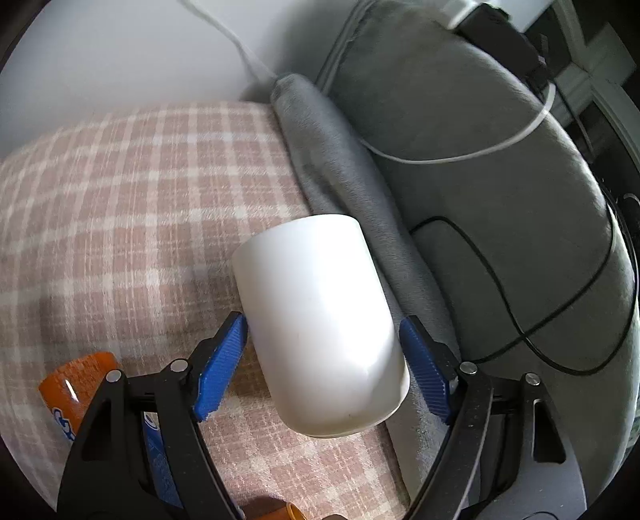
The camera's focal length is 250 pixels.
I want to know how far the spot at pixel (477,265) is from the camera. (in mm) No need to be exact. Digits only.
144
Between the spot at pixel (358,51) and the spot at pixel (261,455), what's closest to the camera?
spot at pixel (261,455)
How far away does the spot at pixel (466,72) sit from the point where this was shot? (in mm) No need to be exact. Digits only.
120
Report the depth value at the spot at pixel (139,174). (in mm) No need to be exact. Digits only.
166
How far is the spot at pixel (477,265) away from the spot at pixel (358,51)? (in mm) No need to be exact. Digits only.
256
